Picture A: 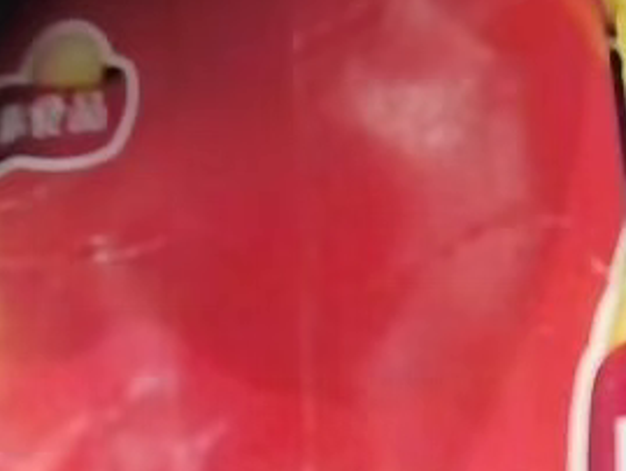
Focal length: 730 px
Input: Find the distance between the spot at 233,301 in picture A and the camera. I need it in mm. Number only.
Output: 66
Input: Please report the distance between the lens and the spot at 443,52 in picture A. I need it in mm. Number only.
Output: 73
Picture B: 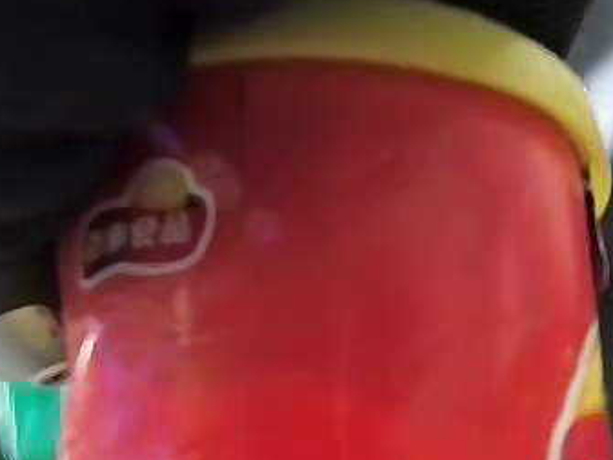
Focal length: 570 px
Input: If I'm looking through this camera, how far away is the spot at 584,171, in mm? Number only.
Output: 81
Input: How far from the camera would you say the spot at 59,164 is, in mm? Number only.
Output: 69
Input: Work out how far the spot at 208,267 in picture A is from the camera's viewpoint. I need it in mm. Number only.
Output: 66
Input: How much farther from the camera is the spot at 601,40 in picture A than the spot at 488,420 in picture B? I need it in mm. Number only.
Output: 23
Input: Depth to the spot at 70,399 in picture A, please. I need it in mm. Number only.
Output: 66
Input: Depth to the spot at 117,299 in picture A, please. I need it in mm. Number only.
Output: 66
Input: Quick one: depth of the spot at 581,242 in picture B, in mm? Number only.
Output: 76
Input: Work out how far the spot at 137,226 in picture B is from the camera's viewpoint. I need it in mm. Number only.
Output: 73
